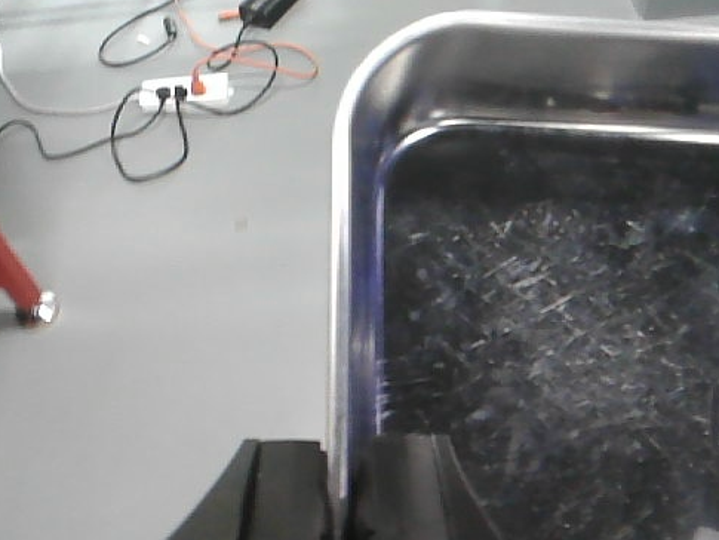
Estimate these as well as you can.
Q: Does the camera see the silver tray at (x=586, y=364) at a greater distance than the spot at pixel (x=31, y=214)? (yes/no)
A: no
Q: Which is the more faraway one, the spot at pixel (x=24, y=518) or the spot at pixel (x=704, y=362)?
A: The spot at pixel (x=24, y=518) is deeper.
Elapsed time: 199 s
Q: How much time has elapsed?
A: 199 seconds
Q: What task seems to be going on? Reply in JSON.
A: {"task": "gripping or positioning at the rim of a metal container", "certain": false}
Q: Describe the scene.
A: A dark gripper at the bottom edge of the view is at the shiny metal rim of a large container with a scratched, dark bottom. To the left is a plain grey floor with a white power strip, black and orange cables, and part of a red leg-like object. A black device lies near the cables at the top.
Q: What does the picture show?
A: It shows a gripper at the rim of a shiny metal container, with a power strip and tangled cables on the grey floor beyond.
